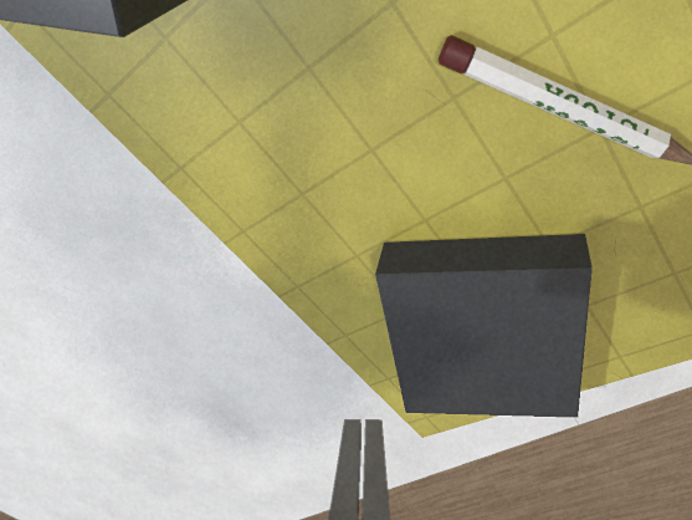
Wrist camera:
To be level with the box at (488, 324), the gripper must still advance 7.8cm.
In the left-right direction, the box at (488, 324) is displaced from the claw by 4.7cm right.
The lateral shift required before the jaws line up with the pencil is 6.2cm right.
Projected onto the approach axis, the distance from the fingertips to the pencil comes to 9.4cm.
Of the two candidates, the surface at (362, 355) and the surface at (554, 343), the one nearest the TCP is the surface at (554, 343).
Lining my fingers up with the surface at (157, 463) takes a sideways move of 15.9cm left.
